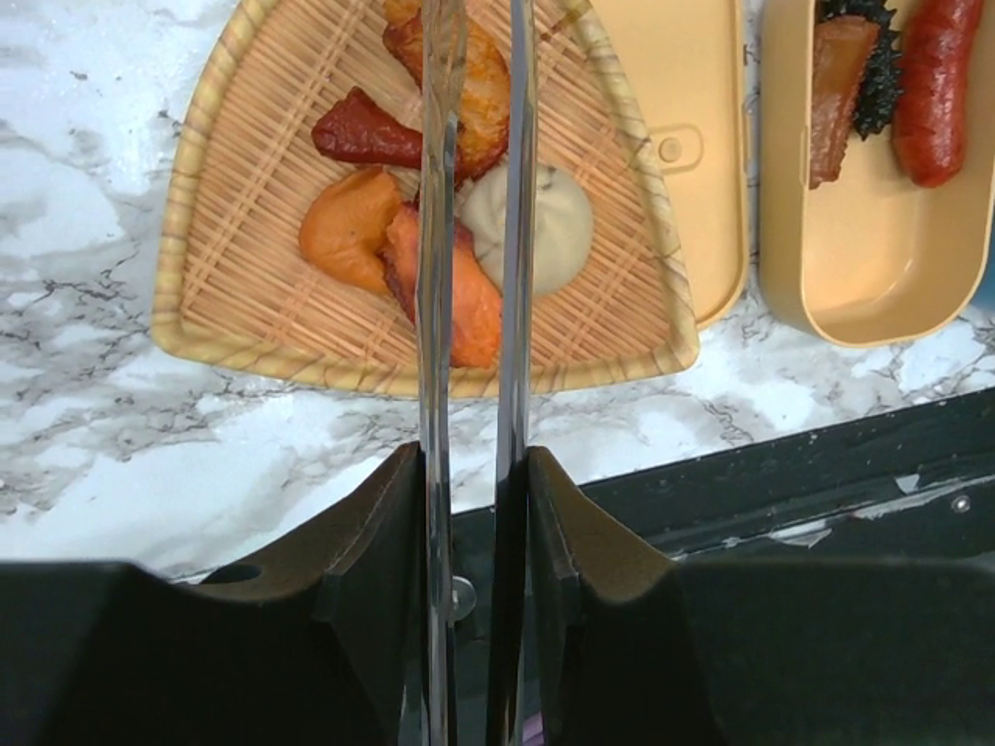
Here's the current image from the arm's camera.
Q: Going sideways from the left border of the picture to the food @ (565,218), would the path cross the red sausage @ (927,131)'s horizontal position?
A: no
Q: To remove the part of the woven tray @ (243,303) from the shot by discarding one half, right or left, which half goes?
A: left
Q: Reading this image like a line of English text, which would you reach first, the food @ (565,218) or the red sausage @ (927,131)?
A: the food
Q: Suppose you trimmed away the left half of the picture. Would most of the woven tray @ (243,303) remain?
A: no
